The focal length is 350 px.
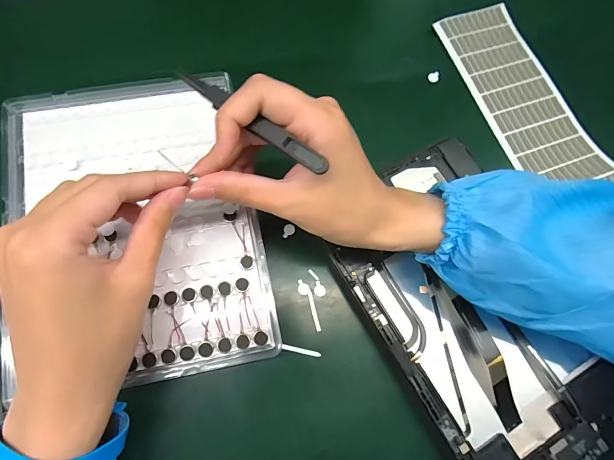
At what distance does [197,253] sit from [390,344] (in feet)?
0.50

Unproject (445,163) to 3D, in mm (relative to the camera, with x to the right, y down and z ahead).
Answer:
(114, -56, 311)

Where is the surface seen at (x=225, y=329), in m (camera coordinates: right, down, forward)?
(-0.055, 0.066, 0.230)

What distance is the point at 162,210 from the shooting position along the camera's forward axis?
0.614ft

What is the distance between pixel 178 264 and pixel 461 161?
0.24 meters

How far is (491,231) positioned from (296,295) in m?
0.14

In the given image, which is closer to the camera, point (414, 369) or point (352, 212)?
point (352, 212)

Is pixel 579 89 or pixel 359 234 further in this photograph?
pixel 579 89

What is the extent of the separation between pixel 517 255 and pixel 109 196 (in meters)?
0.22

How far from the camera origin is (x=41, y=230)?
136 millimetres

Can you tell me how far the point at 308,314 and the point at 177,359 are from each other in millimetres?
101

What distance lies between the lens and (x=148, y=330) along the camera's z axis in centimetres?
22.1

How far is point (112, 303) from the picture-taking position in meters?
0.16

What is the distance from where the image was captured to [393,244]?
9.22 inches

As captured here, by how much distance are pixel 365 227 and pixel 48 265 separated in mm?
167

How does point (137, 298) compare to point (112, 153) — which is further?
point (112, 153)

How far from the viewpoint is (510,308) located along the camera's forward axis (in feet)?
0.81

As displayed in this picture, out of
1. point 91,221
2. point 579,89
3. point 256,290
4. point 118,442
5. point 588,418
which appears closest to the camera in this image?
point 91,221

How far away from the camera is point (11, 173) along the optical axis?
227 millimetres

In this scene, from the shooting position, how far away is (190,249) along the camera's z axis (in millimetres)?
241

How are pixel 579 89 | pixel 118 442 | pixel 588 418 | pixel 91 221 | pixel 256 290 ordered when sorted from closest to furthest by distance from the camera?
pixel 91 221
pixel 118 442
pixel 256 290
pixel 588 418
pixel 579 89

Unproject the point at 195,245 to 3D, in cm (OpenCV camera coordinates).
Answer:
(-8.0, 1.1, 24.3)

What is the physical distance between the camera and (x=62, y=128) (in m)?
0.25
